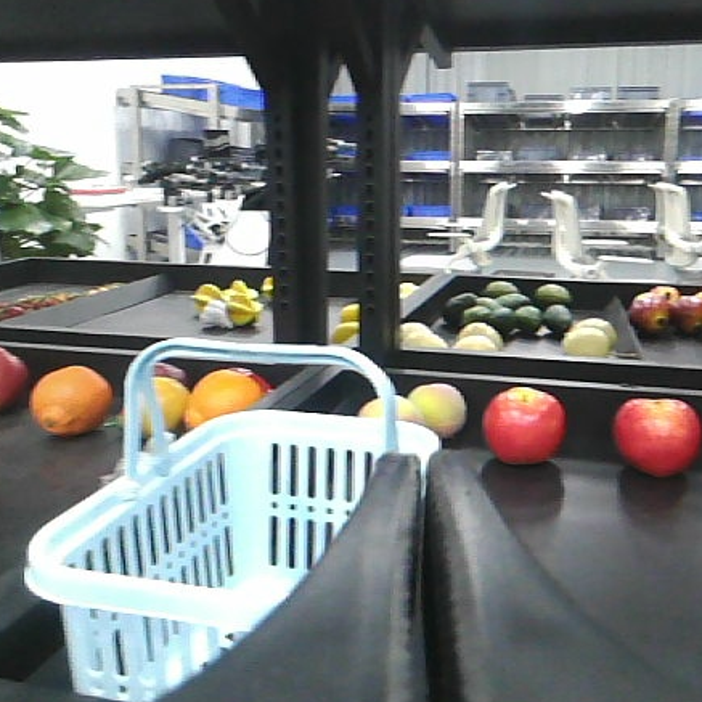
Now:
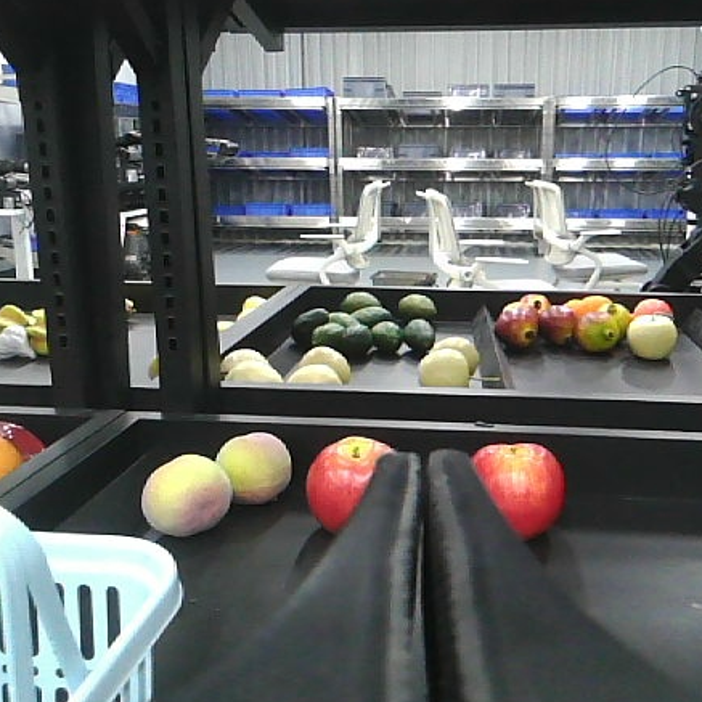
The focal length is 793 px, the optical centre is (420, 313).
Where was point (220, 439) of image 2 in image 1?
[407, 387]
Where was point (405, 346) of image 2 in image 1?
[545, 328]
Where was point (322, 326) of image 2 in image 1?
[471, 309]
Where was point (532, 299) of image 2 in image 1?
[663, 290]
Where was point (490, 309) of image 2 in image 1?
[622, 299]
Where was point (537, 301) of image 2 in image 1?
[667, 292]
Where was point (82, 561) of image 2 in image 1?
[367, 436]
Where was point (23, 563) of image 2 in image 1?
[388, 399]
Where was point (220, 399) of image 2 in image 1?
[400, 359]
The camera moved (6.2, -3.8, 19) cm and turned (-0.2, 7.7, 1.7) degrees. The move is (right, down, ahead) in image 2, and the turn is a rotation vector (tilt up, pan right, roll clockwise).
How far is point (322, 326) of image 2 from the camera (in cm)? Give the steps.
Same point in image 1: (471, 309)
Lens distortion: small
Without the rotation = (471, 309) rotated by (0.2, -7.7, -1.7) degrees = (364, 306)
Disparity in x = 364 - 322 = 42 px
Pixels from centre = 364 - 420 = -56 px
Depth = (focal length × move right - pixels from centre × move ahead) / disparity = (793 × 6.2 - (-56) × 19) / 42 = (4916.6 - (-1064)) / 42 = 5980.6 / 42 = 142.4 cm
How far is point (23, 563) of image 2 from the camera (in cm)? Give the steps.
Same point in image 1: (388, 399)
Lens distortion: small
Without the rotation = (388, 399) rotated by (0.2, -7.7, -1.7) degrees = (283, 400)
Disparity in x = 283 - 23 = 260 px
Pixels from centre = 283 - 420 = -137 px
Depth = (focal length × move right - pixels from centre × move ahead) / disparity = (793 × 6.2 - (-137) × 19) / 260 = (4916.6 - (-2603)) / 260 = 7519.6 / 260 = 28.9 cm
